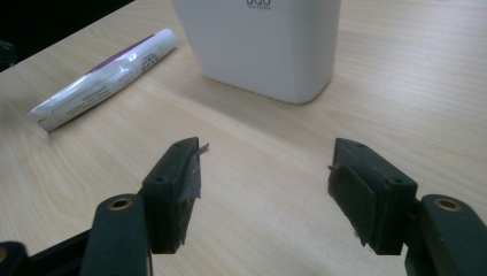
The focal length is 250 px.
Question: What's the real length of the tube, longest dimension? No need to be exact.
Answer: 193 mm.

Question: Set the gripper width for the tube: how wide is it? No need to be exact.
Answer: 36 mm.

